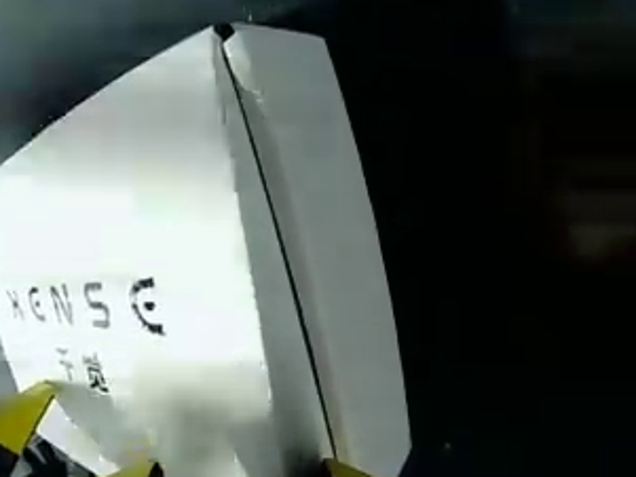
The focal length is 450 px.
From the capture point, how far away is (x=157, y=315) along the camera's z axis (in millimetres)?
108

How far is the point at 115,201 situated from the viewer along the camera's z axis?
0.352 ft

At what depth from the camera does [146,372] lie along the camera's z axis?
11.7 centimetres

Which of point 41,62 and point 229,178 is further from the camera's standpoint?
point 41,62

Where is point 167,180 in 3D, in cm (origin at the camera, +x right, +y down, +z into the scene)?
(-3.3, -1.4, 9.6)

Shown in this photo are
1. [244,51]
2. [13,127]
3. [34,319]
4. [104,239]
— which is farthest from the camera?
[13,127]

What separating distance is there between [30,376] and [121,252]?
0.12 m

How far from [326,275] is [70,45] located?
15.0 cm

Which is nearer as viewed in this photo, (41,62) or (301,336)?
(301,336)

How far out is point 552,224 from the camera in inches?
4.10

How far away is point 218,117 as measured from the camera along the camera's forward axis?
0.281 feet

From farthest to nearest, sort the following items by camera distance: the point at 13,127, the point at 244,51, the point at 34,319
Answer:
1. the point at 13,127
2. the point at 34,319
3. the point at 244,51

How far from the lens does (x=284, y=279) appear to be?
0.10 metres

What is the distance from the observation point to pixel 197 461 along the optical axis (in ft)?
0.38

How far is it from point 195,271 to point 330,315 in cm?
3.3

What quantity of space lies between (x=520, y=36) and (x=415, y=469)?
14.8 centimetres

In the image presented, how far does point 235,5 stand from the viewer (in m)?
0.12

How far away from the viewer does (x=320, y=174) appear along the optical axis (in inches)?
4.03

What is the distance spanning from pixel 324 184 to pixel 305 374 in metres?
0.04

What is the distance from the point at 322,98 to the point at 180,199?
42mm

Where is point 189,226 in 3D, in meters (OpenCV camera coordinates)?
(-0.028, -0.003, 0.095)

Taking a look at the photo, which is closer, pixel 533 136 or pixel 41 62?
pixel 533 136

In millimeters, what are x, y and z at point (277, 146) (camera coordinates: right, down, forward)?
(-8, -19, 90)
